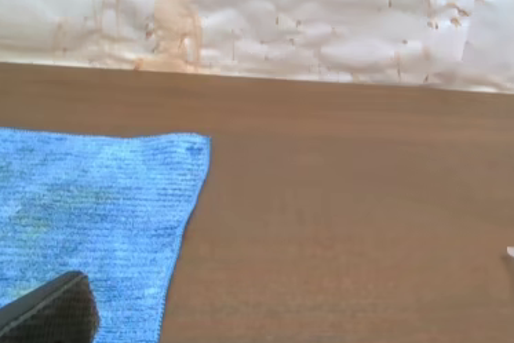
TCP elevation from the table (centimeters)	17.0
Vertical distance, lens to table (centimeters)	24.9
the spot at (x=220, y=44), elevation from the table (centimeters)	4.0
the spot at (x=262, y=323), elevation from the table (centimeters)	0.0
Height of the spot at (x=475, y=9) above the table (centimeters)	11.0
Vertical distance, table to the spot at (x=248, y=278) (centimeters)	0.0
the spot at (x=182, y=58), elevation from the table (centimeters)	1.8
